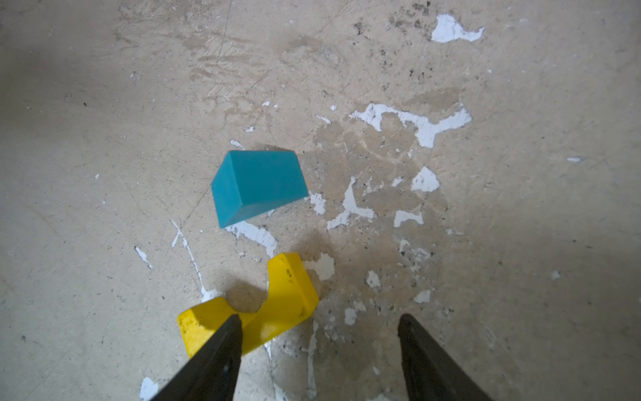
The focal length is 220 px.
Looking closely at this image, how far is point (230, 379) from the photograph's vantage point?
8.2 centimetres

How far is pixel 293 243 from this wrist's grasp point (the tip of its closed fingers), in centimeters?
4.8

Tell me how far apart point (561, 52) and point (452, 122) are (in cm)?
7.6

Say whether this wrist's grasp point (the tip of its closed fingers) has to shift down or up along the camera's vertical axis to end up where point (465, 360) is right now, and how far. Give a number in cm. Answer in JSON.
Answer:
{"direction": "down", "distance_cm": 2.3}

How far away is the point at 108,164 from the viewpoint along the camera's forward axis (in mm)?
160

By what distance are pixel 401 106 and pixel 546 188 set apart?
0.088 metres

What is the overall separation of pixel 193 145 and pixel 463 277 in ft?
0.594

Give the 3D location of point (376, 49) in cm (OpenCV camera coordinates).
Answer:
(3.8, -9.4, 15.1)

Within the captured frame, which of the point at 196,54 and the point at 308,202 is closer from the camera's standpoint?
the point at 308,202

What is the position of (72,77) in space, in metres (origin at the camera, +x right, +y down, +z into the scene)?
(-0.200, -0.092, 0.181)

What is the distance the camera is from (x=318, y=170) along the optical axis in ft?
0.457

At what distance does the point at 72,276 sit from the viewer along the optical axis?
0.147 metres

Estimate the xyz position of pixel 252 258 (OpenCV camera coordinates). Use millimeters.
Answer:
(-40, 33, 134)

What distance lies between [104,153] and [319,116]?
0.516ft

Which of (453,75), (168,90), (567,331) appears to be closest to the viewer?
(567,331)

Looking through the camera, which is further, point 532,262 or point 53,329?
point 53,329

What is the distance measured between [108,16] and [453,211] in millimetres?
302

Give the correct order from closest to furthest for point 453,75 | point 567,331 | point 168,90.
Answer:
point 567,331
point 453,75
point 168,90

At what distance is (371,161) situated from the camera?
136 millimetres

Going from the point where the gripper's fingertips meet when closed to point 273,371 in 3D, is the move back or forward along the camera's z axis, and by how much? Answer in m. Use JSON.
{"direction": "forward", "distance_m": 0.026}

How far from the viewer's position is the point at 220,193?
13.2cm

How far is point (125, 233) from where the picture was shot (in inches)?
5.82

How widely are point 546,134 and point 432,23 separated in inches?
3.73

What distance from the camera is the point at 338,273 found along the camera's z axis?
0.413 ft

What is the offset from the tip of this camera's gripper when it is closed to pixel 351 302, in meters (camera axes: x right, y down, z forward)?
(0.018, 0.002, 0.028)

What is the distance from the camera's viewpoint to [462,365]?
0.110m

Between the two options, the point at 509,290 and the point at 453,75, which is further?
the point at 453,75
